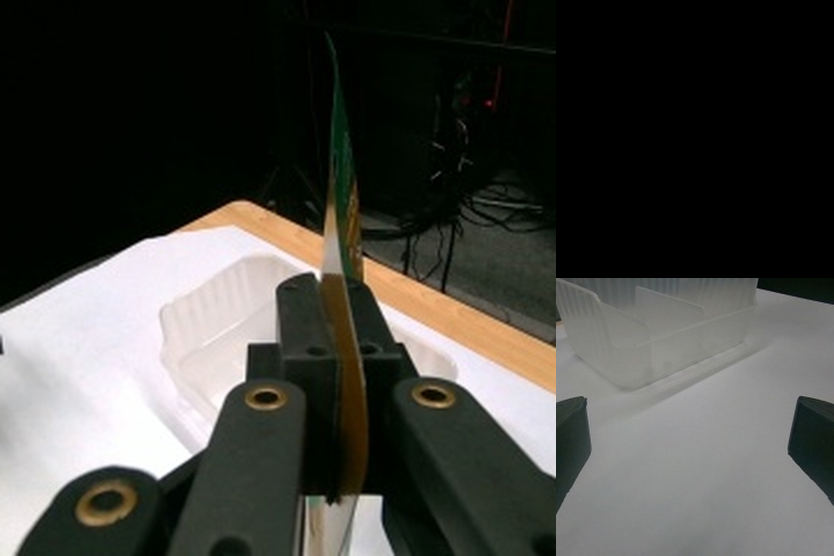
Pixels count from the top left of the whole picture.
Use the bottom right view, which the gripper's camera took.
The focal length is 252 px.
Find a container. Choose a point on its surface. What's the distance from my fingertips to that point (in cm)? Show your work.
Where the fingertips would meet: at (685, 406), depth: about 10.8 cm
Container: at (660, 347), depth: about 24.8 cm
Ahead = object depth - fingertip depth = 24.8 - 10.8 = 14.0 cm
Right of the fingertips: about -1.8 cm
Down from the fingertips: about -6.3 cm
Straight-line distance = sqrt(ahead^2 + right^2 + down^2) = sqrt(14.0^2 + (-1.8)^2 + (-6.3)^2) = 15.5 cm
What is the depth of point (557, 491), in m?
0.074
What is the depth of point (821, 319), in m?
0.491
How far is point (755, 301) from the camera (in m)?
0.337
